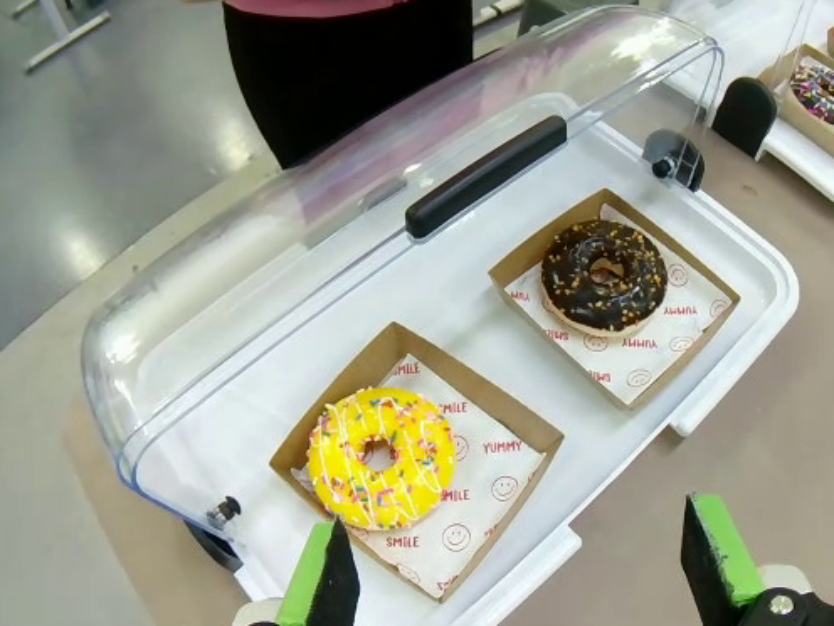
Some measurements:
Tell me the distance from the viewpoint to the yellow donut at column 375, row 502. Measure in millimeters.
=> About 351 mm
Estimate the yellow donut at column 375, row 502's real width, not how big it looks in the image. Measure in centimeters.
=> About 9.2 cm
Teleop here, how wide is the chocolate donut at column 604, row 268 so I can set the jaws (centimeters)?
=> About 9.2 cm
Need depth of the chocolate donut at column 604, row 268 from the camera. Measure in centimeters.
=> About 44.0 cm
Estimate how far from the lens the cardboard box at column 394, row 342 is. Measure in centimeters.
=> About 41.2 cm
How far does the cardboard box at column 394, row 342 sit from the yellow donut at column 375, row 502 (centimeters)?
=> About 11.3 cm
